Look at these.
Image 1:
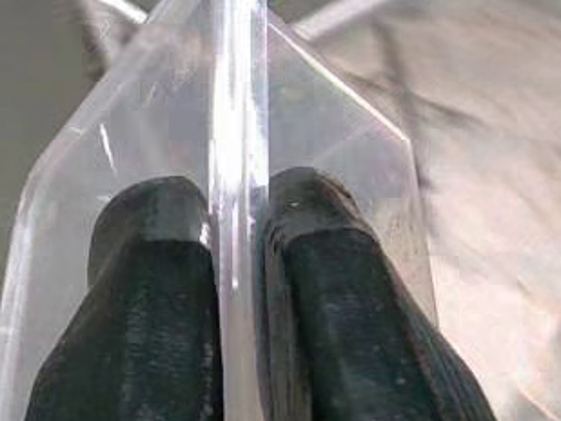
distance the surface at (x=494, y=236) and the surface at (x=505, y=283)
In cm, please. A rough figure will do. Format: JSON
{"value_cm": 8}
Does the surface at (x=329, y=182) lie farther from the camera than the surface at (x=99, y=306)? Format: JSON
{"value": true}
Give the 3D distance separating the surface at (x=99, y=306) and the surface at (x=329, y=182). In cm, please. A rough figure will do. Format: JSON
{"value_cm": 5}
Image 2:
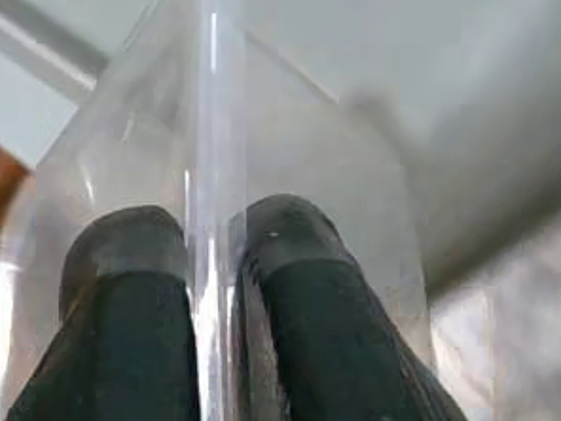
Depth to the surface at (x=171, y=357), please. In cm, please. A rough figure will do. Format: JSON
{"value_cm": 7}
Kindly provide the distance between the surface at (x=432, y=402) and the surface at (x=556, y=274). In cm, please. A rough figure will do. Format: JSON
{"value_cm": 91}
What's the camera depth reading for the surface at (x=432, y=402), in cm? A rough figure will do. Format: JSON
{"value_cm": 7}
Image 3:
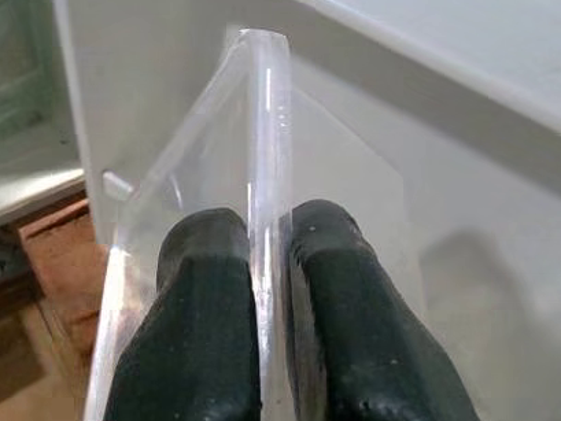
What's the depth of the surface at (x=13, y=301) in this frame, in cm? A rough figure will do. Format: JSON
{"value_cm": 74}
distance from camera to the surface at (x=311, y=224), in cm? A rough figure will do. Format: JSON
{"value_cm": 9}
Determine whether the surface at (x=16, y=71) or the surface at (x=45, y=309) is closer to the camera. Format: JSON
{"value": "surface at (x=16, y=71)"}
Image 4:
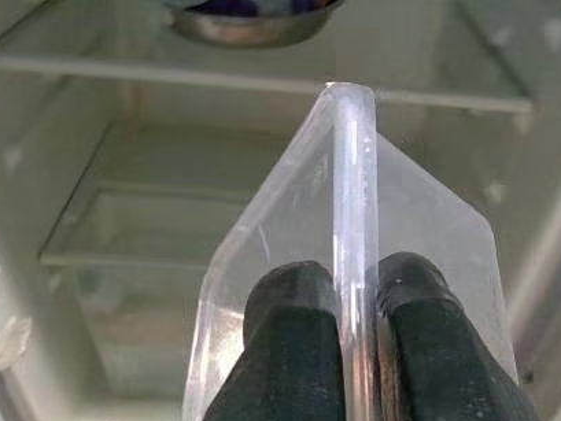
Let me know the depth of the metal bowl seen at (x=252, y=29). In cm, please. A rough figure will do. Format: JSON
{"value_cm": 41}
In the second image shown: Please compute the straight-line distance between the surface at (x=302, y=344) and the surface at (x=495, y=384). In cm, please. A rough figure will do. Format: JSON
{"value_cm": 83}
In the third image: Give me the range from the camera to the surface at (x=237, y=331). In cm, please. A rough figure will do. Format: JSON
{"value_cm": 6}
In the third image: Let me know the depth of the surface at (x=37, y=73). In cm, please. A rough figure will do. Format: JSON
{"value_cm": 56}
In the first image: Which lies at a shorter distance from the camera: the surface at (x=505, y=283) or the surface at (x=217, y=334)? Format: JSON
{"value": "surface at (x=217, y=334)"}
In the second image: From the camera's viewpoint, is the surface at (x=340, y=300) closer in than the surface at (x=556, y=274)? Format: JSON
{"value": true}
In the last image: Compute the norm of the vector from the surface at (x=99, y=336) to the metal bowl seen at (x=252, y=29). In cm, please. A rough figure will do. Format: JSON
{"value_cm": 36}
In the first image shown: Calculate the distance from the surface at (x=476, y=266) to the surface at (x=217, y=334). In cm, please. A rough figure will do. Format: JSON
{"value_cm": 105}
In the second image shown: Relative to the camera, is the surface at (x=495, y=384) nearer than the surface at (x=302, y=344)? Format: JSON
{"value": false}
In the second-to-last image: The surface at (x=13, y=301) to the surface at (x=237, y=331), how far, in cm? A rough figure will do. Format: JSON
{"value_cm": 78}
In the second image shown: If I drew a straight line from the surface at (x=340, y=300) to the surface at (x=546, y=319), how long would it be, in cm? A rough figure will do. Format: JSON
{"value_cm": 89}
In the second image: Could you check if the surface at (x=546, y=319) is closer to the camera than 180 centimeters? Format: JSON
{"value": true}
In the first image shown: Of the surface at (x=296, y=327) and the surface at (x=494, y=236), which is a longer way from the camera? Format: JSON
{"value": "surface at (x=494, y=236)"}
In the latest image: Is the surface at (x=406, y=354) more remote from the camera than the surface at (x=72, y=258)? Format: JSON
{"value": false}
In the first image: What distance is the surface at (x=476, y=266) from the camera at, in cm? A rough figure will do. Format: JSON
{"value_cm": 108}
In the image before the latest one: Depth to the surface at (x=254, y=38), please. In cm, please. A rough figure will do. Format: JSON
{"value_cm": 13}
